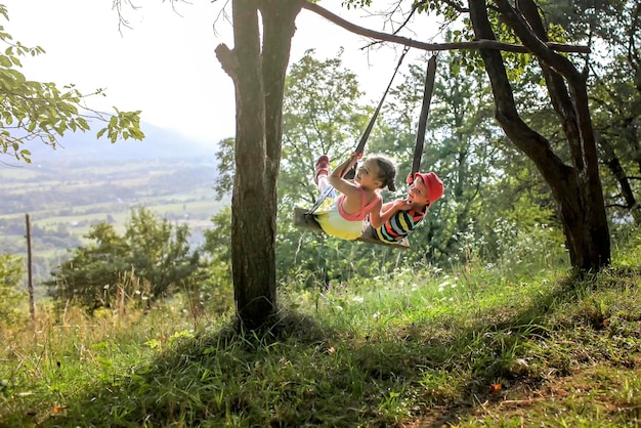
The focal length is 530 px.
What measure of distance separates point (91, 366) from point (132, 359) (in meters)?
0.24

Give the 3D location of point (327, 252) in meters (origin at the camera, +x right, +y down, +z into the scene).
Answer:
(0.21, 1.21, 16.64)

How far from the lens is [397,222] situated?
3955 mm

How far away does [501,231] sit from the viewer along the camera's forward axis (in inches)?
475

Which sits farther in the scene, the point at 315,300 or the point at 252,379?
the point at 315,300

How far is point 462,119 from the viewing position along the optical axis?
16641mm

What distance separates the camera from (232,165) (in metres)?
16.2

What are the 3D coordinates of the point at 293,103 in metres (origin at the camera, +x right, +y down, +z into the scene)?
(-0.85, -3.46, 16.62)

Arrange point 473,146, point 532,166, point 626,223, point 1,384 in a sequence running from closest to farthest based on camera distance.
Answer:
point 1,384 < point 626,223 < point 532,166 < point 473,146

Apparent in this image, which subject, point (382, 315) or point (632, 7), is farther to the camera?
point (632, 7)

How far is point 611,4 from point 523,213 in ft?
15.6

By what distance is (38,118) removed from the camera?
3.36 metres

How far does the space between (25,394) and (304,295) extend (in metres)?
2.97

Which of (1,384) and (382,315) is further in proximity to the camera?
(382,315)

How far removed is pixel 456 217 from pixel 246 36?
45.8ft

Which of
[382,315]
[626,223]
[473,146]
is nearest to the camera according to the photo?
[382,315]

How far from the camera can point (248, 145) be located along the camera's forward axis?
3299 mm

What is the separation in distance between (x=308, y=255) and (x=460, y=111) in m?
6.64

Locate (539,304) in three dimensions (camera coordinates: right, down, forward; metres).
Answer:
(1.51, 0.63, 3.65)

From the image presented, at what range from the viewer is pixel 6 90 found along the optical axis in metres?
3.03

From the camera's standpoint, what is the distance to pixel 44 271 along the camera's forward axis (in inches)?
2510

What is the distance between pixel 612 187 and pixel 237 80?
32.5 ft

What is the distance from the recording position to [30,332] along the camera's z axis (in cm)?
489
